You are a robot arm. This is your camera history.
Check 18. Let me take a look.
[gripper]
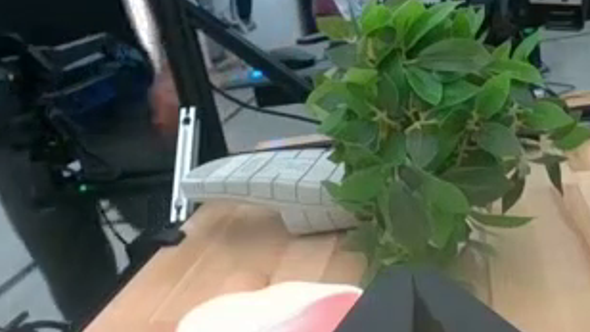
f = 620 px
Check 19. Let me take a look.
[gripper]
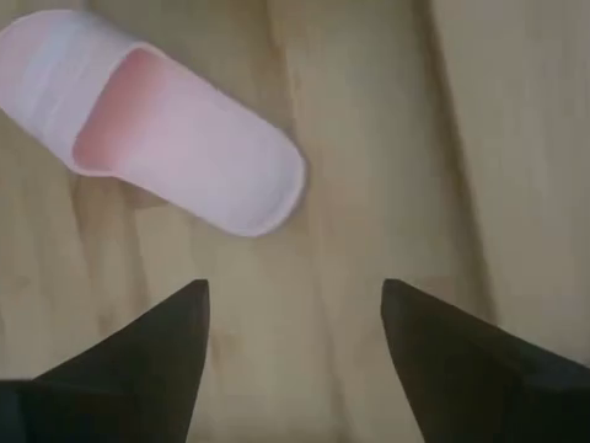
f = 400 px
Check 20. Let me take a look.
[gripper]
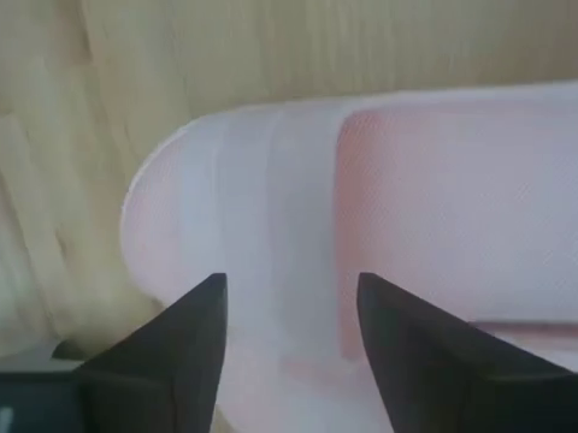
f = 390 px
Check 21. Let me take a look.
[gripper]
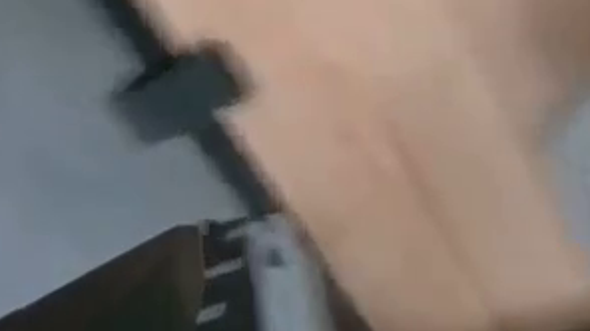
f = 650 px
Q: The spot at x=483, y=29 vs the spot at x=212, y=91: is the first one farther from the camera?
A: No.
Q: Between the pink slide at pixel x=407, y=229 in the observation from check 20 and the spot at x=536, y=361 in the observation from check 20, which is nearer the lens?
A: The spot at x=536, y=361 in the observation from check 20 is nearer.
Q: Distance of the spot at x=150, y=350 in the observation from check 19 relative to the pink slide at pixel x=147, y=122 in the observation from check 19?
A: Somewhere around 23cm.
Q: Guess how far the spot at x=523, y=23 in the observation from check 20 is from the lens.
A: Roughly 15cm.
